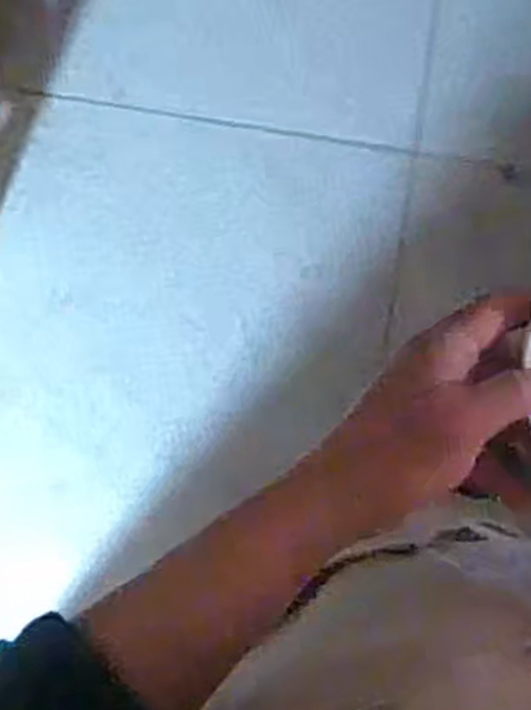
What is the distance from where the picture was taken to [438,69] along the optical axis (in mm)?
1353

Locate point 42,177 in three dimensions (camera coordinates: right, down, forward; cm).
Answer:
(-32.5, -25.7, 144.7)

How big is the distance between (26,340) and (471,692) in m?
1.25

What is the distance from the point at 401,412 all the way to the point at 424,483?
0.04 meters

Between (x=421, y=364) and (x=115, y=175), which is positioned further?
(x=115, y=175)

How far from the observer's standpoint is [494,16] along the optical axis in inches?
51.12

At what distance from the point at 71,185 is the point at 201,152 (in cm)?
19.9

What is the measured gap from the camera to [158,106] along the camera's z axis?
1.45 metres

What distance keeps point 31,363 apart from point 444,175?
691mm

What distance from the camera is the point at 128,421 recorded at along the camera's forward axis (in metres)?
1.47

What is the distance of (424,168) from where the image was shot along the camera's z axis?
4.569 feet

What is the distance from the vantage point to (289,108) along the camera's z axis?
1424mm

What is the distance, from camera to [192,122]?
1442 mm

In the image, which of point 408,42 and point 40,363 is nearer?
point 408,42

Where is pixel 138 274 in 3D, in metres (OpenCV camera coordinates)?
(-0.186, -0.117, 1.438)

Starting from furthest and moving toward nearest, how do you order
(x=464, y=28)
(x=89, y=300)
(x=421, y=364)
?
(x=89, y=300) → (x=464, y=28) → (x=421, y=364)

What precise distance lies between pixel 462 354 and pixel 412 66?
39.99 inches

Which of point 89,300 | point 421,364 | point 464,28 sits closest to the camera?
point 421,364

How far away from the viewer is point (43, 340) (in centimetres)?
148.4

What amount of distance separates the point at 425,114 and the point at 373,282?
25.0 cm

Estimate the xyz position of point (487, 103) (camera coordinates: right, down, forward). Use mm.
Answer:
(313, -350, 1336)

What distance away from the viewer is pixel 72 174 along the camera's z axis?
1445mm
